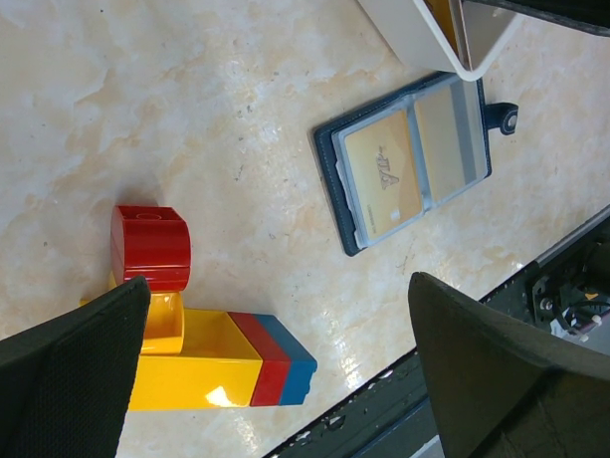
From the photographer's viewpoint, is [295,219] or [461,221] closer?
[295,219]

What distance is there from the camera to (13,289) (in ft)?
0.76

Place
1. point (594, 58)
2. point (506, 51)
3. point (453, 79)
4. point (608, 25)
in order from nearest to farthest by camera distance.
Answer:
point (608, 25)
point (453, 79)
point (506, 51)
point (594, 58)

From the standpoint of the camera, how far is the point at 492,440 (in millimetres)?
93

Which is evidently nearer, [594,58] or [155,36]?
[155,36]

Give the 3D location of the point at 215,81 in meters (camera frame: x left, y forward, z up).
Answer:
(0.054, 0.254, 0.088)

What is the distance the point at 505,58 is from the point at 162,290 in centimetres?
33.0

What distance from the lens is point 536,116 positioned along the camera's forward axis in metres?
0.40

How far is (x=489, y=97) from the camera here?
0.37m

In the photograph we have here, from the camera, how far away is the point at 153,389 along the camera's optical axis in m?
0.22

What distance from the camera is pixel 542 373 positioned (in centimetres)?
7.6

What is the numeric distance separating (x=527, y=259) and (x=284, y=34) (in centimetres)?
34.9

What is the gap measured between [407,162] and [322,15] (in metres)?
0.12

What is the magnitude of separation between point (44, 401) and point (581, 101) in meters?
0.50

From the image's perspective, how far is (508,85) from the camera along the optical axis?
0.38 metres

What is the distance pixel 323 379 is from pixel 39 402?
0.31m

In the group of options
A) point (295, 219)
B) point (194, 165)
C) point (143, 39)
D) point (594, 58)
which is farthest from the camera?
point (594, 58)

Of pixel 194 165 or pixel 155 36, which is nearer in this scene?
pixel 155 36

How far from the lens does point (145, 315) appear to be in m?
0.14

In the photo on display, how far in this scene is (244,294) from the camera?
0.30 metres

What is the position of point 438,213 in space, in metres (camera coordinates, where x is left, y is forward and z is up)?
(-0.114, 0.377, 0.013)

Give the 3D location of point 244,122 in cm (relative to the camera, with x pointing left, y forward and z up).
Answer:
(3.9, 26.9, 6.7)

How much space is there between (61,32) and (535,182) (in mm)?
416
